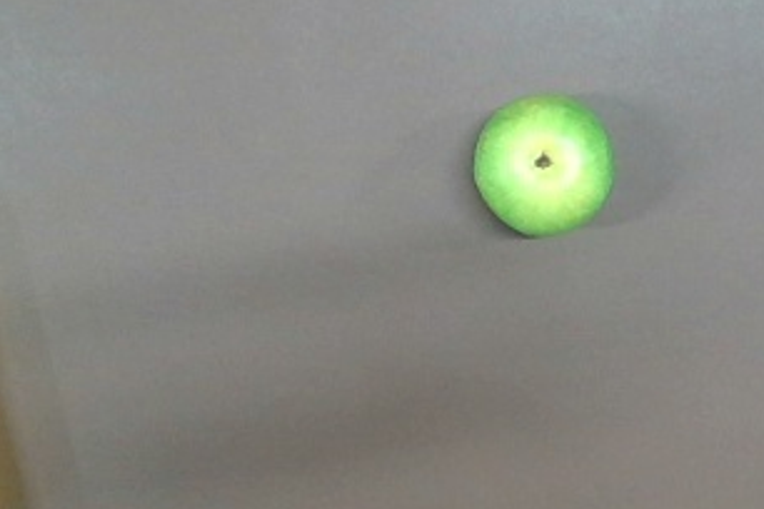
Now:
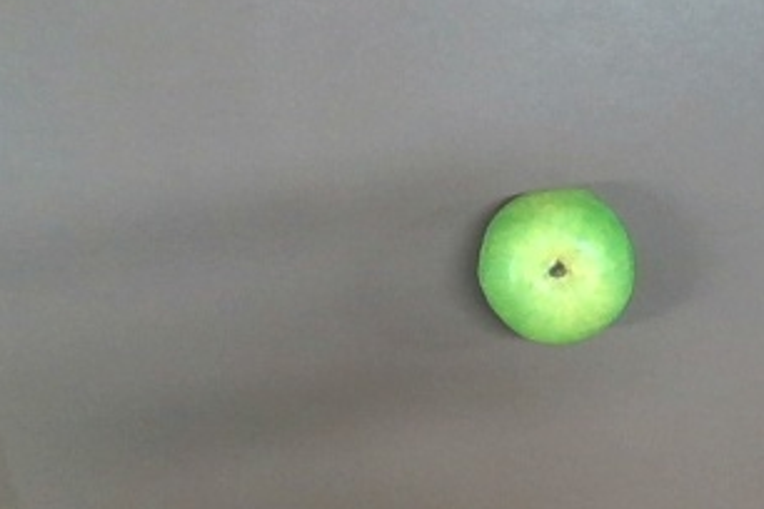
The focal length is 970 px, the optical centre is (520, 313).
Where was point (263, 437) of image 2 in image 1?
[282, 333]
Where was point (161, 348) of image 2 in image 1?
[190, 250]
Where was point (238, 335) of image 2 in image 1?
[259, 238]
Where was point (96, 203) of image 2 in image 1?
[132, 117]
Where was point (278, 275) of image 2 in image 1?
[295, 182]
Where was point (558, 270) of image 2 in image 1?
[542, 162]
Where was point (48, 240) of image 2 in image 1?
[90, 152]
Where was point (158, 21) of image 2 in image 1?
out of view
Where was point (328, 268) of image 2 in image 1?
[340, 174]
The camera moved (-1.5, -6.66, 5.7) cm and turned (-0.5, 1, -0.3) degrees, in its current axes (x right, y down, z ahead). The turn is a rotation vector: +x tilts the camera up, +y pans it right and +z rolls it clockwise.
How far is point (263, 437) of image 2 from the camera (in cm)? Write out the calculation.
Same point in image 1: (282, 333)
Lens distortion: small
Corrected for the turn = (282, 333) rotated by (0.5, -1, 0.3) degrees = (264, 323)
Shift in y = 323 - 437 = -114 px
Pixels from centre = 323 - 313 = 10 px
Depth = (focal length * move down - pixels from centre * move ahead) / shift = (970 * (-6.66) - 10 * 5.7) / (-114) = (-6460.2 - 57) / (-114) = -6517.2 / (-114) = 57.2 cm
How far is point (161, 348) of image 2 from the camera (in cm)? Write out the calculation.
Same point in image 1: (190, 250)
Lens distortion: small
Corrected for the turn = (190, 250) rotated by (0.5, -1, 0.3) degrees = (171, 239)
Shift in y = 239 - 348 = -109 px
Pixels from centre = 239 - 313 = -74 px
Depth = (focal length * move down - pixels from centre * move ahead) / shift = (970 * (-6.66) - (-74) * 5.7) / (-109) = (-6460.2 - (-421.8)) / (-109) = -6038.4 / (-109) = 55.4 cm
